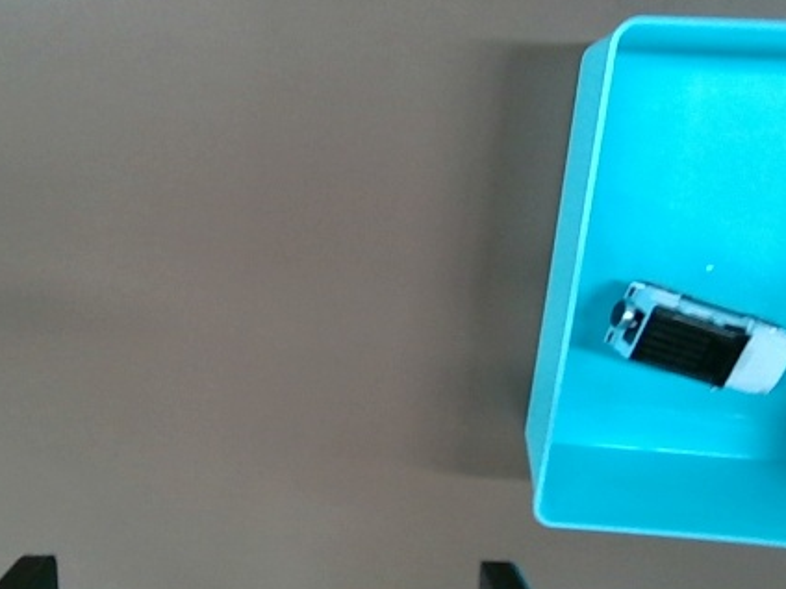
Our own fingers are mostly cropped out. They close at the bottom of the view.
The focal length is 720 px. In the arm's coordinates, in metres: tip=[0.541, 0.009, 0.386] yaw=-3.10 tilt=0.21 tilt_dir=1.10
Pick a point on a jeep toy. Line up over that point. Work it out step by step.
Jeep toy: at (699, 339)
Going straight down, the gripper lands at: (354, 245)
Gap right in the picture ≈ 0.219 m
Gap up in the picture ≈ -0.044 m
Picture right, in the arm's axes = (cos(yaw), sin(yaw)) = (cos(-3.10), sin(-3.10)) = (-0.999, -0.042)
Picture up, in the arm's axes = (-sin(yaw), cos(yaw)) = (0.042, -0.999)
Move = gap right × picture right + gap up × picture up = 0.219 × (-0.999, -0.042) + (-0.044) × (0.042, -0.999) = (-0.221, 0.035) m
Goal = tip + move = (0.541, 0.009) + (-0.221, 0.035) = (0.320, 0.044) m
Distance to move = √((-0.221)² + 0.035²) = 0.224 m
Lined up before the move (within 0.02 m)? 0.224 ≥ 0.02, so no
